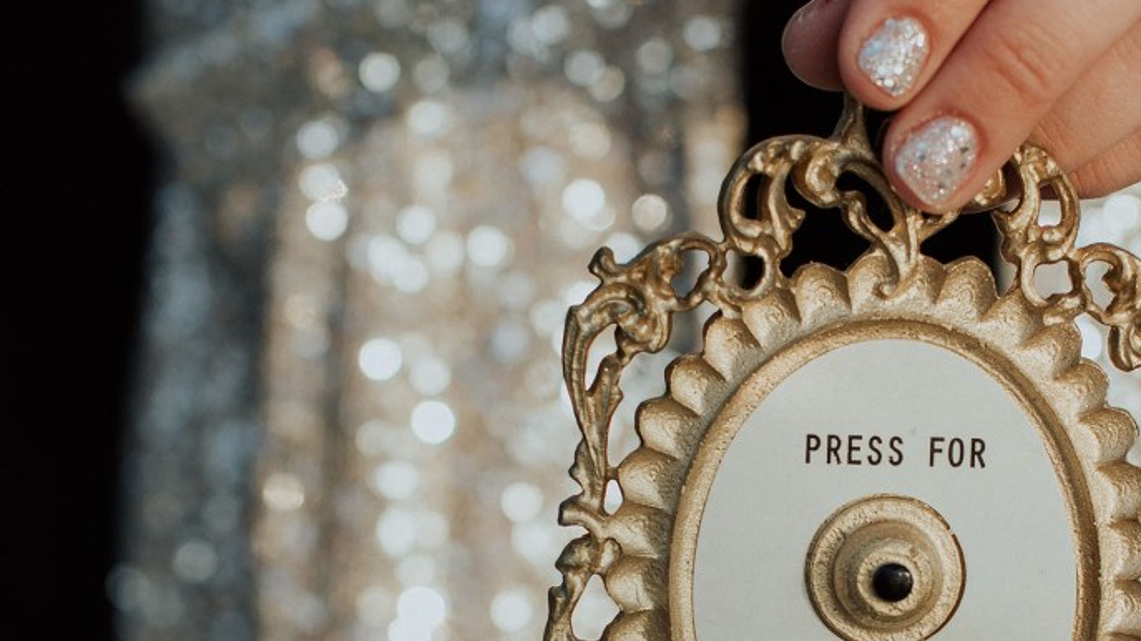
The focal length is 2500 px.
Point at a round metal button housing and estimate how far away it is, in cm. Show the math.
Pixel: (884, 572)
Opposite edges: (808, 583), (965, 562)
Apparent size = √((965 − 808)² + (583 − 562)²) = 158 px
Actual size ≈ 2.1 cm
Distance = focal length × actual size / apparent size = 2500 × 2.1 / 158 = 33.2 cm
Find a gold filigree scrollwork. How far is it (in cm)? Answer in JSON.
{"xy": [1098, 479], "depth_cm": 34.2}
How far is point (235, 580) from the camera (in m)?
0.484
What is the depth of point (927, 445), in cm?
33.5
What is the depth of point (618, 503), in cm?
34.0
